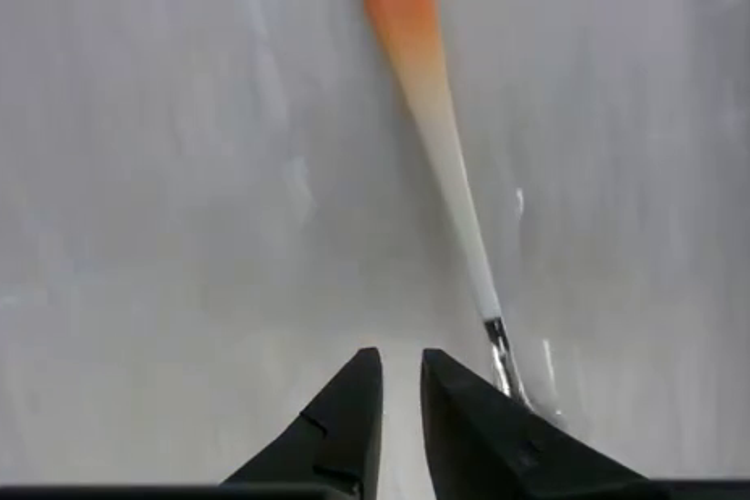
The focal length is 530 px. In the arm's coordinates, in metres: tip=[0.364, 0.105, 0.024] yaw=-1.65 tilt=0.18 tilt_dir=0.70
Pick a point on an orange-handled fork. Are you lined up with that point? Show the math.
Orange-handled fork: at (455, 162)
Where the gripper would land: (414, 332)
Error right in the image ≈ 0.009 m
Error up in the image ≈ 0.044 m
Image right, in the arm's axes = (cos(yaw), sin(yaw)) = (cos(-1.65), sin(-1.65)) = (-0.079, -0.997)
Image up, in the arm's axes = (-sin(yaw), cos(yaw)) = (0.997, -0.079)
Move = error right × image right + error up × image up = 0.009 × (-0.079, -0.997) + 0.044 × (0.997, -0.079) = (0.043, -0.012) m
New position = tip + move = (0.364, 0.105) + (0.043, -0.012) = (0.407, 0.093) m
Length of the move = √(0.043² + (-0.012)²) = 0.045 m
Lined up (within 0.02 m)? 0.045 ≥ 0.02, so no
